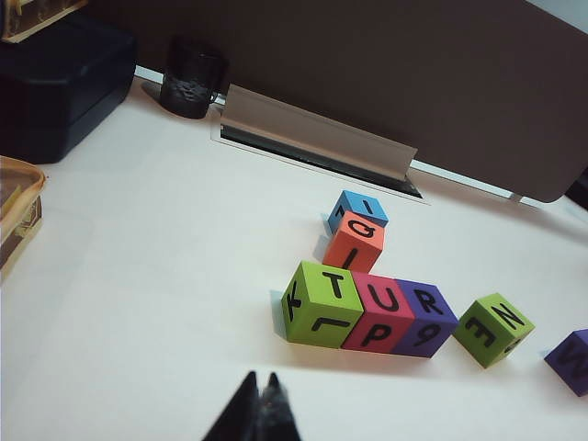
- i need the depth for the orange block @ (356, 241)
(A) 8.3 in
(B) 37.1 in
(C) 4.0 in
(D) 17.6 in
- (D)
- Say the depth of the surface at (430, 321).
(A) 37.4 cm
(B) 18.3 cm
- (A)
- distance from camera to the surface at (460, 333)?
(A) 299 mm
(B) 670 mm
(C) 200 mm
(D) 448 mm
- (D)
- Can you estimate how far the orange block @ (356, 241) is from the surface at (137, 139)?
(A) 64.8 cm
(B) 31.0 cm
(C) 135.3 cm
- (B)
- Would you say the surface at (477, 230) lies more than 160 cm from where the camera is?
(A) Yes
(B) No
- (B)
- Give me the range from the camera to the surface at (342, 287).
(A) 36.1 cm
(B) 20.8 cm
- (A)
